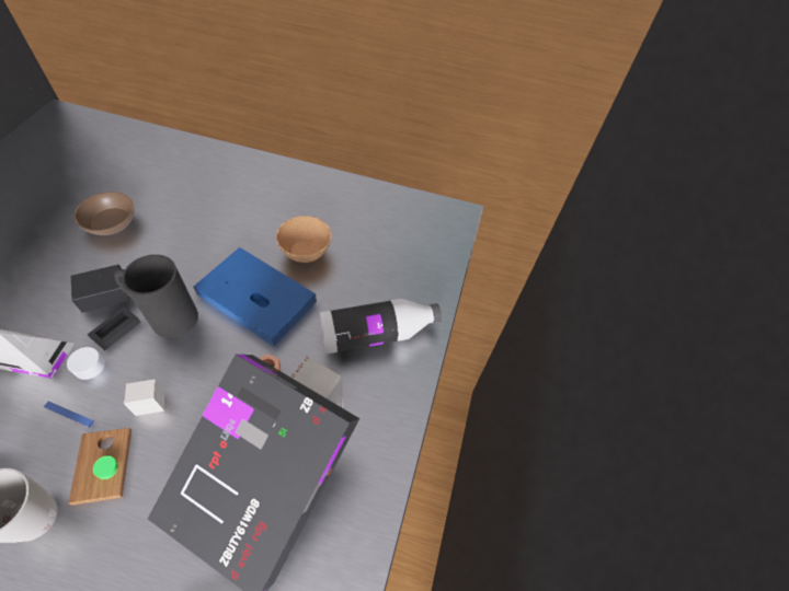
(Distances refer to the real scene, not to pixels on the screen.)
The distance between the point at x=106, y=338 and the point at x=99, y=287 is 8 centimetres.
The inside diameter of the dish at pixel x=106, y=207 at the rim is 9 centimetres.
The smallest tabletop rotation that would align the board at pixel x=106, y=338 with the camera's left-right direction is 54°.
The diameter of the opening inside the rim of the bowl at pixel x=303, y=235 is 9 centimetres.
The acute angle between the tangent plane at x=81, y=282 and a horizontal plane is 0°.
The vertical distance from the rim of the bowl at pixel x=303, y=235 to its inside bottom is 4 centimetres.
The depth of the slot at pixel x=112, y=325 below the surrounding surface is 1 centimetre.
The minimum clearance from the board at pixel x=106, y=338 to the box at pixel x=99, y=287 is 2 centimetres.
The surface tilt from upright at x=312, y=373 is 90°.
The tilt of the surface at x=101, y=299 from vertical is 1°.
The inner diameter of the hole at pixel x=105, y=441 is 2 centimetres.
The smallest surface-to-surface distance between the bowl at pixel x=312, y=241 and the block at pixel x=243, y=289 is 3 centimetres.
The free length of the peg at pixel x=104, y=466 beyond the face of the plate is 1 centimetre.
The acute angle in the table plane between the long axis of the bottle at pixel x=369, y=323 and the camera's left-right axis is 14°.
